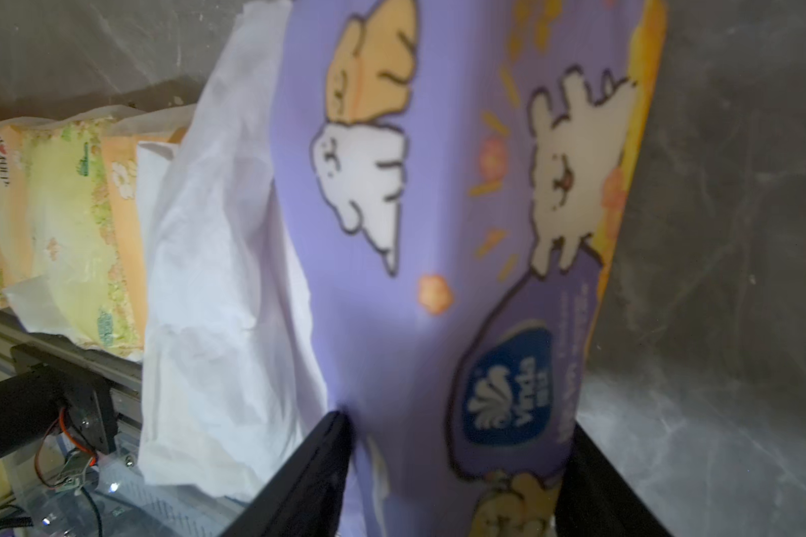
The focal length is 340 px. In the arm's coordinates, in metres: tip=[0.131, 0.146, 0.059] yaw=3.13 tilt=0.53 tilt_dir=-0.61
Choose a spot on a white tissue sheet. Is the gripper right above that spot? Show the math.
White tissue sheet: at (234, 399)
Spot straight below the gripper: (501, 341)
Gap right in the picture ≈ -0.077 m
Gap up in the picture ≈ -0.007 m
Picture right, in the arm's axes = (cos(yaw), sin(yaw)) = (cos(3.13), sin(3.13)) = (-1.000, 0.012)
Picture up, in the arm's axes = (-sin(yaw), cos(yaw)) = (-0.012, -1.000)
Move = gap right × picture right + gap up × picture up = -0.077 × (-1.000, 0.012) + (-0.007) × (-0.012, -1.000) = (0.077, 0.006) m
Target = tip + move = (0.131, 0.146) + (0.077, 0.006) = (0.208, 0.152) m
Length of the move = √(0.077² + 0.006²) = 0.077 m
Lined up (within 0.02 m)? 0.077 ≥ 0.02, so no
